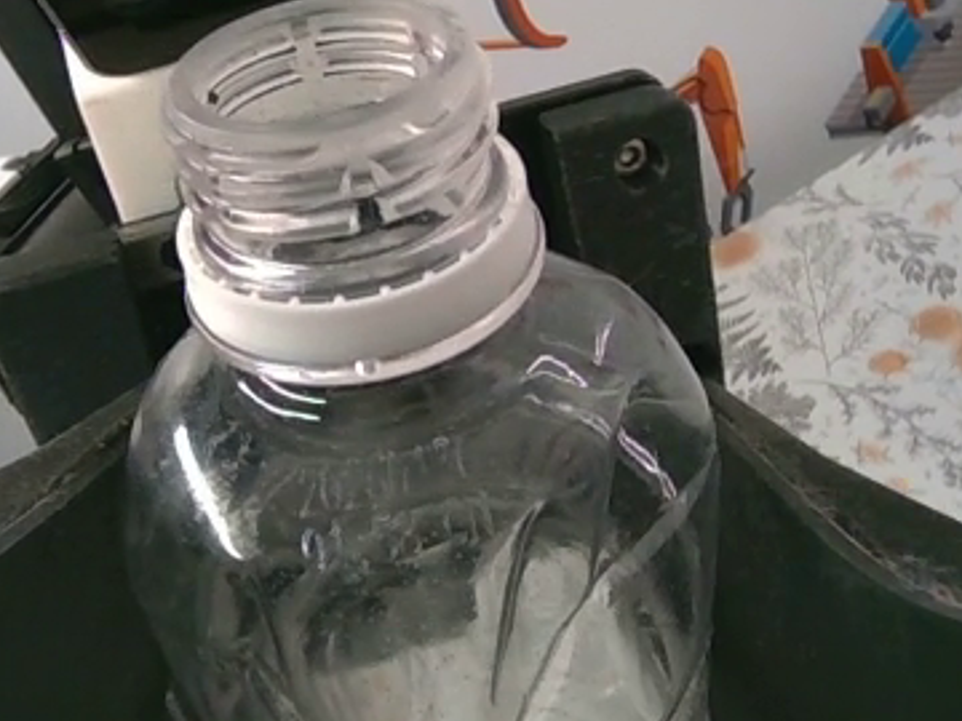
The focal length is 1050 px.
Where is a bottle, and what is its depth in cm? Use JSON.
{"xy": [423, 452], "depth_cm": 9.2}
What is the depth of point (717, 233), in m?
0.87
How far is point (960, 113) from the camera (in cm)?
76.4
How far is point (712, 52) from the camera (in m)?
0.80
